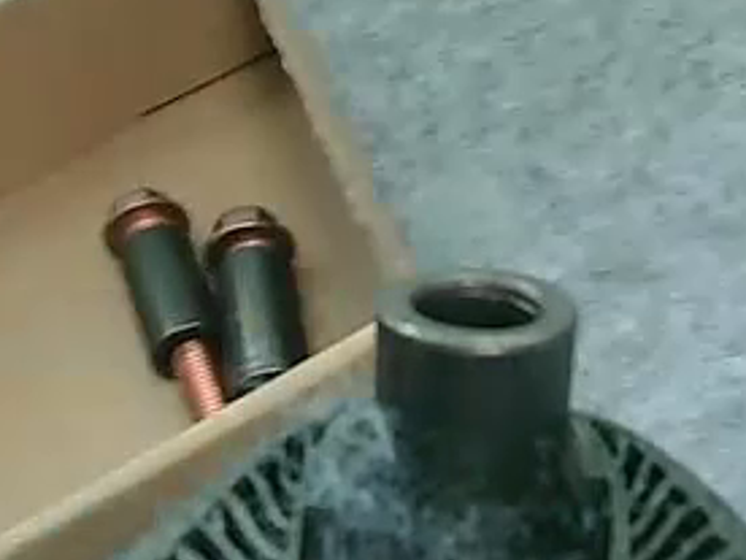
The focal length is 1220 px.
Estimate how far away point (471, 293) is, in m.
0.116
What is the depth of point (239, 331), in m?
0.259
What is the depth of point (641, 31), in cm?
30.1
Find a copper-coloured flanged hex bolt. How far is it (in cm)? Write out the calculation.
Position in the image: (144, 228)
Endpoints: (139, 316), (207, 290)
Apparent span = sqrt((207 - 139)**2 + (316 - 290)**2) = 73 px
Physical span ~ 1.6 cm
Distance = focal length * physical span / apparent span = 1220 * 1.6 / 73 = 26.7 cm
